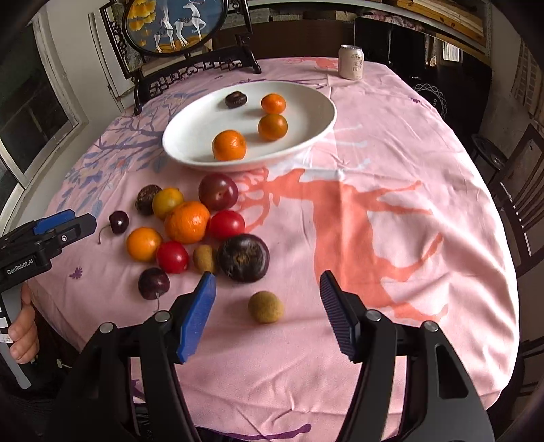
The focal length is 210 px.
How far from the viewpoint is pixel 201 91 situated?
1.407ft

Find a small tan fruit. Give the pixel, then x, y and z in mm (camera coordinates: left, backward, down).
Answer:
(266, 306), at (2, -139, 60)

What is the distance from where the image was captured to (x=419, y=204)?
0.178m

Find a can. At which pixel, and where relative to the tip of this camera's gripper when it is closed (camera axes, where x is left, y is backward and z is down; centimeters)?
(352, 62), offset (-19.7, -23.4, -41.7)

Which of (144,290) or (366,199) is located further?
(366,199)

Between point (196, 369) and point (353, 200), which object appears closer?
point (196, 369)

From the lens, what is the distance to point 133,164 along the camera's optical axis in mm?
297

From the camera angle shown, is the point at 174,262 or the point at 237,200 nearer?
the point at 174,262

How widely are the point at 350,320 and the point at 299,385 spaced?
83mm

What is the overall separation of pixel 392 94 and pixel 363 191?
309mm

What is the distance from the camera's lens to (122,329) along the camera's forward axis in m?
0.065

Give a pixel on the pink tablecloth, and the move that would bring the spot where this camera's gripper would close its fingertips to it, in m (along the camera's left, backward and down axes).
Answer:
[391, 176], offset (-0.140, -0.080, -0.090)

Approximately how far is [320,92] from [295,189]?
19.3 cm

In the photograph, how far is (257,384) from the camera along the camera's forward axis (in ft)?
0.372

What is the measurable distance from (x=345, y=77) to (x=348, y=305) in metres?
0.535

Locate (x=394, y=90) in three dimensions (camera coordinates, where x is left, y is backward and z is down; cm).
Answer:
(-28.8, -34.4, -30.2)

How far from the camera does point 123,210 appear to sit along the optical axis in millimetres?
238

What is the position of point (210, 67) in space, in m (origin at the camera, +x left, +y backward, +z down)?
(0.177, -0.487, -0.467)

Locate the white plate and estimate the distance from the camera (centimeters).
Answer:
(190, 132), 30.0 centimeters

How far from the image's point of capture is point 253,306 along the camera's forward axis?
0.467ft

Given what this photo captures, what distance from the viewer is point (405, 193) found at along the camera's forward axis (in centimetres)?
19.2
